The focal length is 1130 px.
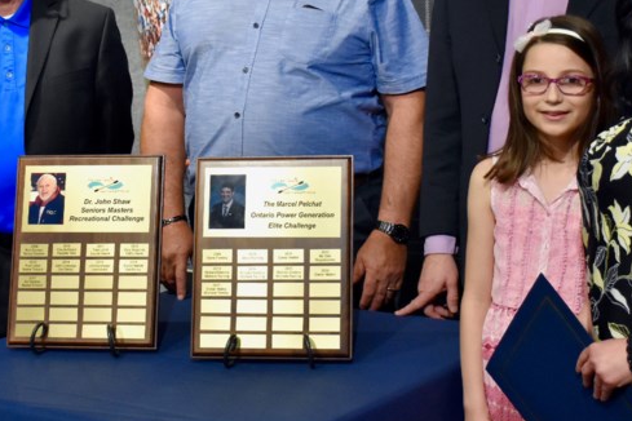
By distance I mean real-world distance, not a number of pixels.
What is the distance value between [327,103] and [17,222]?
73 cm

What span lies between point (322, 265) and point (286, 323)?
0.10 meters

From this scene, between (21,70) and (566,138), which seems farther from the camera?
(21,70)

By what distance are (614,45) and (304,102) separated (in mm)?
612

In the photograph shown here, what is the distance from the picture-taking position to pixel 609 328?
1572 millimetres

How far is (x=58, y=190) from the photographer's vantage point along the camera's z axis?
5.93 feet

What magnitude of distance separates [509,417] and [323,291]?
1.11ft

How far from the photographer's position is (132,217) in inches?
70.0

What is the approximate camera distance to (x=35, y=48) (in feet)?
8.08

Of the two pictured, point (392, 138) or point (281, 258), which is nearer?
point (281, 258)

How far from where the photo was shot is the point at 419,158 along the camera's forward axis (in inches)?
90.7

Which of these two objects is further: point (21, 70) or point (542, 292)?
point (21, 70)

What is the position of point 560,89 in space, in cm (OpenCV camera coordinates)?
(38, -19, 176)

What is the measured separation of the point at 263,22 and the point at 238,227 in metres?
0.71

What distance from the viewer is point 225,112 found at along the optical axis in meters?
2.32

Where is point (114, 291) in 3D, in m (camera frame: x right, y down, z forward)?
(-0.32, 0.13, 1.77)

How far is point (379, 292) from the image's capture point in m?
2.18

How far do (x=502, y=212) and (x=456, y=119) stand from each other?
446 mm

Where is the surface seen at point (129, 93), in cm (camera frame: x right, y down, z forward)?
(-45, -28, 267)

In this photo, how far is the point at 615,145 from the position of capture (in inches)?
61.2

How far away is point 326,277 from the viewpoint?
1707mm
